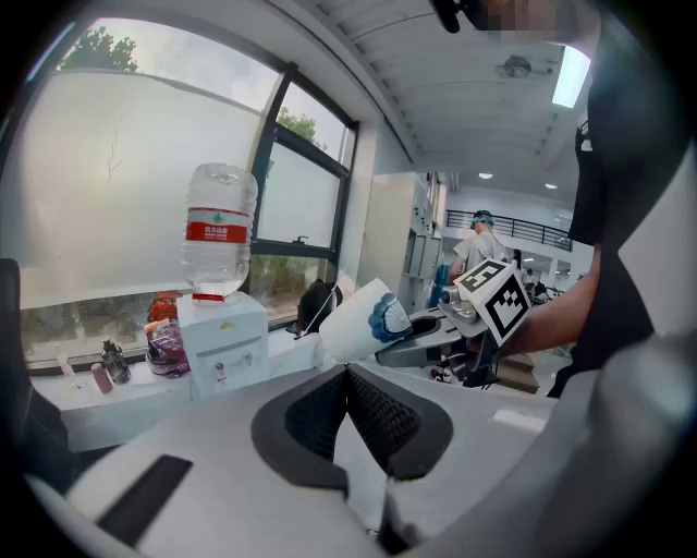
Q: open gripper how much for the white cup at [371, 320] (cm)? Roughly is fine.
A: 7
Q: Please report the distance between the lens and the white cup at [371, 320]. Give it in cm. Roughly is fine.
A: 17
